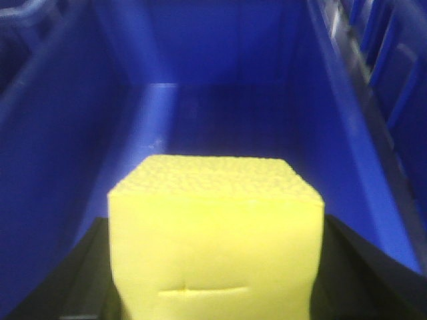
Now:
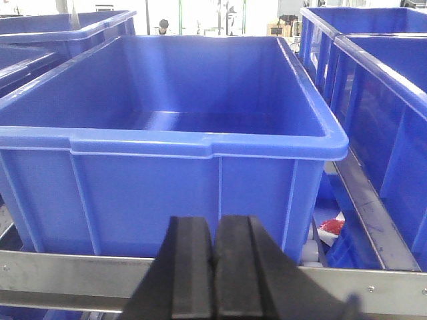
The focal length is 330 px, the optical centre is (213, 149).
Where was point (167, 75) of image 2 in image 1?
[158, 42]
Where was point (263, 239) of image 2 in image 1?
on the gripper
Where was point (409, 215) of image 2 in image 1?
out of view
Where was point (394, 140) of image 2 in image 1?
out of view
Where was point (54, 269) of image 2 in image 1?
out of view
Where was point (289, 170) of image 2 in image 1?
out of view
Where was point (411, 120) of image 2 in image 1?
out of view
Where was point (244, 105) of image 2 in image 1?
[258, 73]
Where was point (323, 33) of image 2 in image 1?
out of view
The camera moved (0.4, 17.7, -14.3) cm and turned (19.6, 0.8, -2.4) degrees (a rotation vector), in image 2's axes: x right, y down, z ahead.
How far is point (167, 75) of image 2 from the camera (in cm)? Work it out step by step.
Match in image 1: (158, 42)
Lens distortion: small
Corrected for the turn = (158, 42) rotated by (-19.6, -0.8, 2.4) degrees = (158, 156)
Shift in y = 156 - 75 = 81 px
Pixels from centre = 156 - 149 = 7 px
Depth = (focal length * move down - pixels from centre * move ahead) / shift = (330 * 17.7 - 7 * (-14.3)) / 81 = (5841 - (-100.1)) / 81 = 5941.1 / 81 = 73.3 cm
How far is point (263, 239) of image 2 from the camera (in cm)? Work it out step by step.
Match in image 1: it moves with the camera, so can't triangulate
Estimated depth ≈ 9.7 cm
